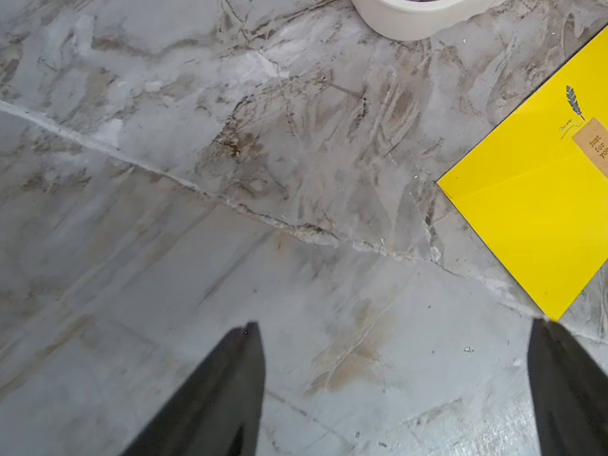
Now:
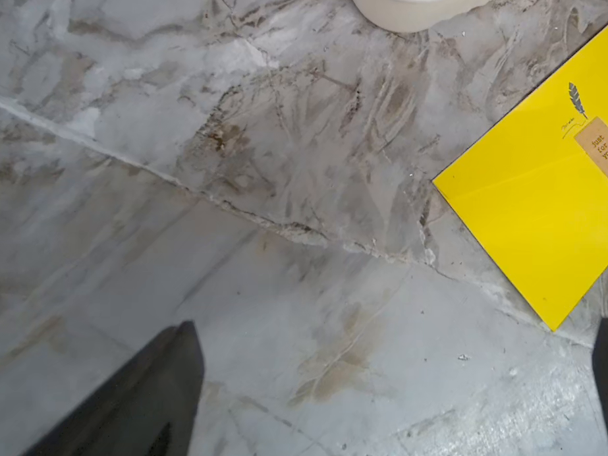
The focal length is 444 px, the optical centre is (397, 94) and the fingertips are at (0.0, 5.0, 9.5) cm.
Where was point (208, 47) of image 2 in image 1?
[222, 60]
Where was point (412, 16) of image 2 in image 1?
[414, 26]
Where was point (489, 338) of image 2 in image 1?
[493, 331]
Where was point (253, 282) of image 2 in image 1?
[269, 280]
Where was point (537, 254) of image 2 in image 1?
[538, 251]
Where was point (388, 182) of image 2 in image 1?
[395, 184]
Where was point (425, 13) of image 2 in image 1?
[426, 22]
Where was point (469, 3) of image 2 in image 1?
[469, 11]
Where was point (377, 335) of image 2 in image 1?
[386, 328]
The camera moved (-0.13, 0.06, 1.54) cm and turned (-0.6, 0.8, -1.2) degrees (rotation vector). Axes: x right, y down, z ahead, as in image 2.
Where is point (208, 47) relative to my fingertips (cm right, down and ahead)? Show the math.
Same point in image 1: (222, 60)
Lens distortion: small
Without the rotation = (222, 60) rotated by (0.6, -0.8, 1.2) degrees = (215, 51)
Shift in x = 215 - 208 = 7 px, too small to triangulate
Depth: about 29.6 cm
Right of the camera = (x - centre x) * depth / focal length = (208 - 397) * 29.6 / 444 = -12.6 cm
Down from the camera = (y - centre y) * depth / focal length = (47 - 94) * 29.6 / 444 = -3.1 cm
Offset = (right, down, depth) - fingertips = (-12.6, -3.1, 29.6) - (0.0, 5.0, 9.5) = (-12.6, -8.1, 20.1) cm
Between the fingers? no
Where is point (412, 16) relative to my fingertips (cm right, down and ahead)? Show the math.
Same point in image 1: (414, 26)
Lens distortion: small
Without the rotation = (414, 26) rotated by (0.6, -0.8, 1.2) degrees = (409, 22)
Shift in y = 22 - 16 = 6 px, too small to triangulate
Depth: about 28.7 cm
Right of the camera: about 0.9 cm
Down from the camera: about -4.7 cm
Offset = (right, down, depth) - fingertips = (0.9, -4.7, 28.7) - (0.0, 5.0, 9.5) = (0.9, -9.7, 19.2) cm
Between the fingers? no
